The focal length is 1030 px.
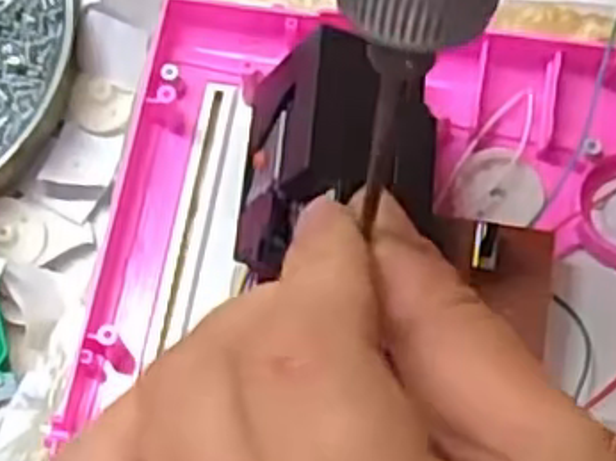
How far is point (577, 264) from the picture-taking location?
0.274 m

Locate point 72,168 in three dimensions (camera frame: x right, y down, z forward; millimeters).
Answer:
(-72, -19, 311)

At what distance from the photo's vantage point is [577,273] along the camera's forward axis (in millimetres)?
273

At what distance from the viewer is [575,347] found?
0.266m

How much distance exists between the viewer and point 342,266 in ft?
0.539

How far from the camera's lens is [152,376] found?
16.1 cm

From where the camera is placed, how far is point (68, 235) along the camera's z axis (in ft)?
1.000

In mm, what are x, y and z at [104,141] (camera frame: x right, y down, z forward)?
(-63, -27, 315)

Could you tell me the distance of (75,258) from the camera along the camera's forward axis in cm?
30.4

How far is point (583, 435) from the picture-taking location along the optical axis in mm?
170

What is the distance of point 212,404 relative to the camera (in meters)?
0.153
